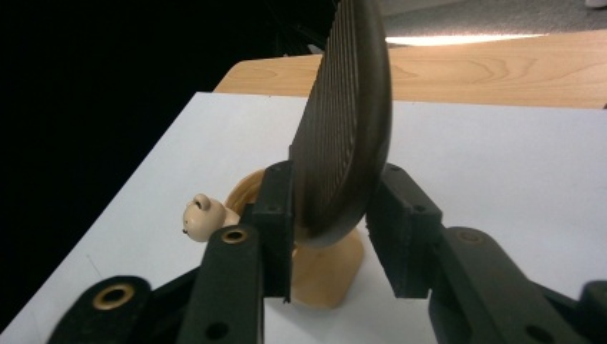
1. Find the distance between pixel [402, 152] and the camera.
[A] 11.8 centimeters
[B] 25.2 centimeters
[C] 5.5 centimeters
[B]
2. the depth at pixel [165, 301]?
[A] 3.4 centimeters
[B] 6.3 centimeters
[B]
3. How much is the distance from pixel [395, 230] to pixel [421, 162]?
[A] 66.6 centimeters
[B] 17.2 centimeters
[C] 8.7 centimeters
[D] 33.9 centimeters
[B]
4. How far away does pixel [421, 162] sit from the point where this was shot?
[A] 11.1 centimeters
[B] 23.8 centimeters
[B]
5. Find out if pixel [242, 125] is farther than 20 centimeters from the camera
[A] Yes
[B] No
[A]
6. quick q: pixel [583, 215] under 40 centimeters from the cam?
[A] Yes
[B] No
[A]
